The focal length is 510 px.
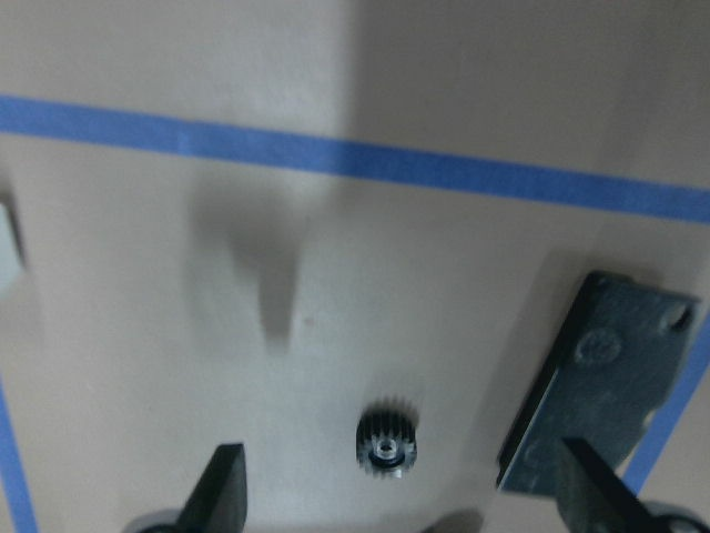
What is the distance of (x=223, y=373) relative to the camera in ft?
0.582

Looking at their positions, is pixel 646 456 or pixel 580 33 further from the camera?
pixel 646 456

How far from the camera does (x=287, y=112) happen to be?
0.450 feet

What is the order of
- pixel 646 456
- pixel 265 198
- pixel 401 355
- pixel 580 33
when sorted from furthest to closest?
pixel 646 456, pixel 401 355, pixel 265 198, pixel 580 33

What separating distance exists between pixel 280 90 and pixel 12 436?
0.164 meters

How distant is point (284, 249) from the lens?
0.511 ft

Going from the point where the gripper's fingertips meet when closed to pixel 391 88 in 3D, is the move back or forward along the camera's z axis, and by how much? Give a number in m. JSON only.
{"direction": "back", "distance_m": 0.026}

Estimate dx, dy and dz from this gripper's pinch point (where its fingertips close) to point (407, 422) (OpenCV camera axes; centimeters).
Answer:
(0.6, -0.2, 2.6)

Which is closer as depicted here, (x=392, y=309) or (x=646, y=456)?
(x=392, y=309)

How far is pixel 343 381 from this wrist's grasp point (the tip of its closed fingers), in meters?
0.032

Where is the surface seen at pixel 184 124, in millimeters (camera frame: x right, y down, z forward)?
(-47, -39, 139)

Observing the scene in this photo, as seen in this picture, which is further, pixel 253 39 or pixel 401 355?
pixel 401 355

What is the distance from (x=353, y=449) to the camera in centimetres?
19.4

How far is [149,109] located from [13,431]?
0.445 feet

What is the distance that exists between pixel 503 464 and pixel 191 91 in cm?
16.2

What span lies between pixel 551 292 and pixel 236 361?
106mm

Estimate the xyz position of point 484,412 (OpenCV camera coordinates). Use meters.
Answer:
(0.046, 0.052, 0.186)

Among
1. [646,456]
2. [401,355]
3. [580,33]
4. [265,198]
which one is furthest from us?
[646,456]

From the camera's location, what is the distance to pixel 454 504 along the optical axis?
20.8 cm

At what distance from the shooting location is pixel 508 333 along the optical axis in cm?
17.0

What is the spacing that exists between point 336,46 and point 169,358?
0.114 metres

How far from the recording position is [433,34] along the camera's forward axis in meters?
0.128

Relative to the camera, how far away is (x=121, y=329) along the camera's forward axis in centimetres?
16.9

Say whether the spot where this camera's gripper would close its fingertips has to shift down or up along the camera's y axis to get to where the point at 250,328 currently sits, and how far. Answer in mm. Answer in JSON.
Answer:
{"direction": "up", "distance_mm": 38}

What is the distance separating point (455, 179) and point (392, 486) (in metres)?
0.126

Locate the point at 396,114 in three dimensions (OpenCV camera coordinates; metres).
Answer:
(0.010, -0.041, 0.137)

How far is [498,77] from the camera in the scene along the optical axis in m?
0.133
